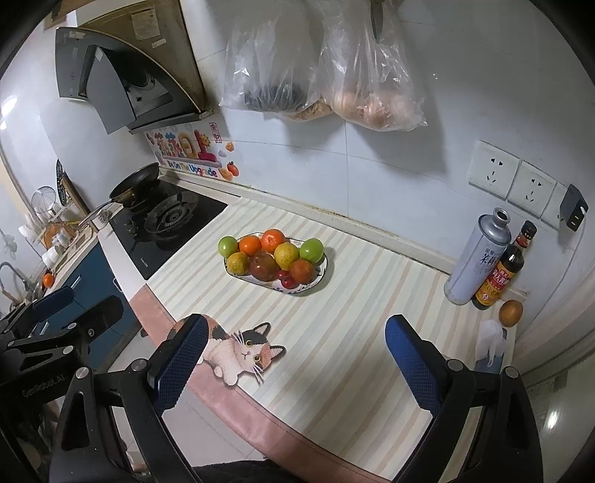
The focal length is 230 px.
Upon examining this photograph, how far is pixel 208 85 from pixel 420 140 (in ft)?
1.95

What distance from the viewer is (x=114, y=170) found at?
960mm

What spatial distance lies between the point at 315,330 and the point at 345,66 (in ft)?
1.56

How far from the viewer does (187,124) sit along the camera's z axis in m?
0.71

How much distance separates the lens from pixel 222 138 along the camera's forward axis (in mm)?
667

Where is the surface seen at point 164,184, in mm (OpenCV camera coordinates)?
(-719, -376, 1076)

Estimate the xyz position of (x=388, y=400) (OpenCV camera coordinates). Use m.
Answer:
(0.172, 0.274, 0.338)

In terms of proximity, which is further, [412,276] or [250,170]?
[250,170]

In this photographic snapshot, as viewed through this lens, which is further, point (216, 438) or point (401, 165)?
point (216, 438)

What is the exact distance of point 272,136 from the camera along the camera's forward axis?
0.55 m

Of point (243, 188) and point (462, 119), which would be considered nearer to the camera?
point (462, 119)

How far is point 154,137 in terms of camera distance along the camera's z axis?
957mm

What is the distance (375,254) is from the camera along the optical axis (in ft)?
1.85

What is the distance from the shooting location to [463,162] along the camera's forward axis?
1.008 feet

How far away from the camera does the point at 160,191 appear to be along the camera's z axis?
3.337 ft

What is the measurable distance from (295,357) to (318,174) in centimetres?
43.2

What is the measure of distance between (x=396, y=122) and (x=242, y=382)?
0.53 metres

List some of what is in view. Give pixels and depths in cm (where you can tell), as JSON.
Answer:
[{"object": "lone brown fruit", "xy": [510, 313]}, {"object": "dark sauce bottle", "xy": [499, 271]}, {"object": "striped mat", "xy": [353, 334], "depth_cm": 44.1}]
